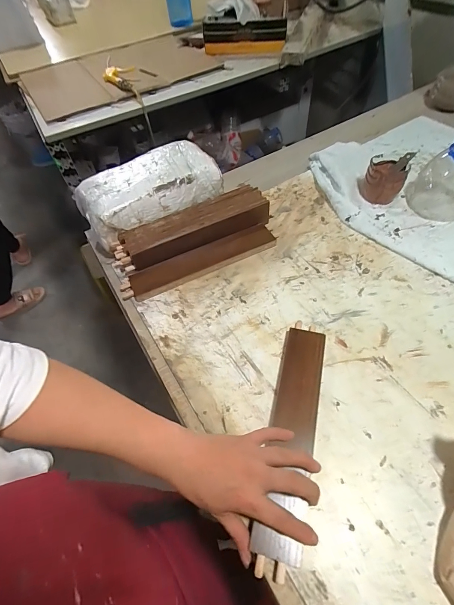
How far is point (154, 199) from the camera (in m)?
0.52
